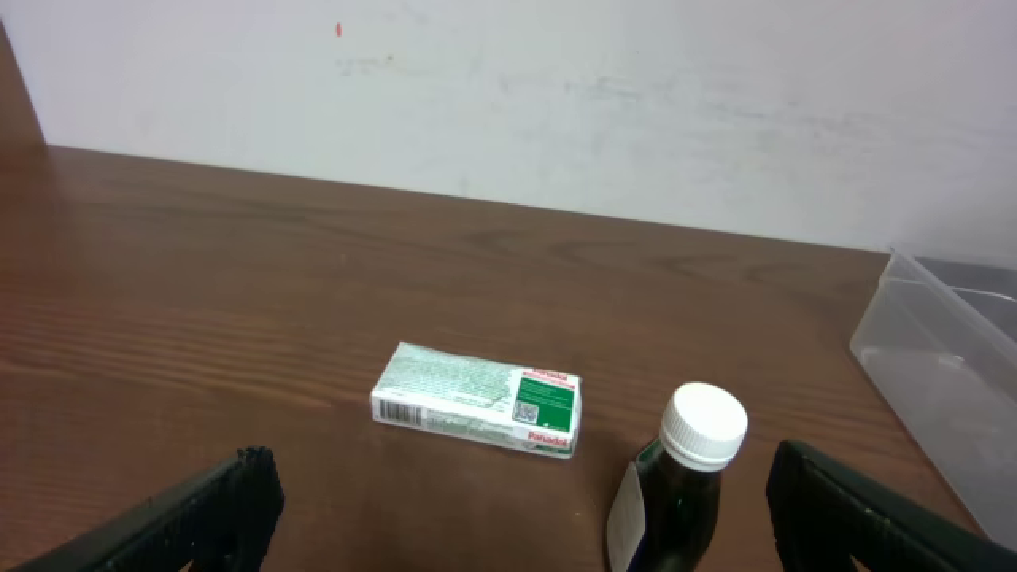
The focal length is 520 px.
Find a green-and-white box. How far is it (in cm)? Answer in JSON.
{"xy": [471, 398], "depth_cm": 30.5}
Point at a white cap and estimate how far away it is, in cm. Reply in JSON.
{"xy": [704, 426], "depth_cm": 19.4}
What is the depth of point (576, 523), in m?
0.27
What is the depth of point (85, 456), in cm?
27.1
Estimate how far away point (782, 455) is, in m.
0.09
